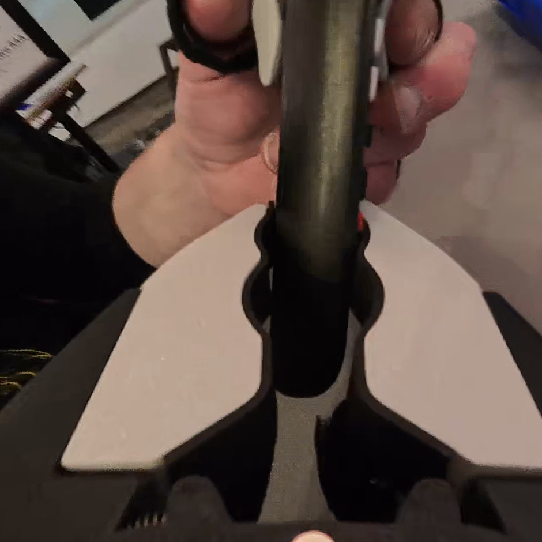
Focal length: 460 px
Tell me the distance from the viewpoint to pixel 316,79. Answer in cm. ~9.5 centimetres
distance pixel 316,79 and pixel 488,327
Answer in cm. ~6.1 centimetres
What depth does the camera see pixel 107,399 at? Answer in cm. ~7.5 centimetres
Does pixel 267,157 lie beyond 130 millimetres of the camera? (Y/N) Y
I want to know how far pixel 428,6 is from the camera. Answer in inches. ~4.9 inches
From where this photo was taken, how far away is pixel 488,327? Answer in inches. ~3.3 inches
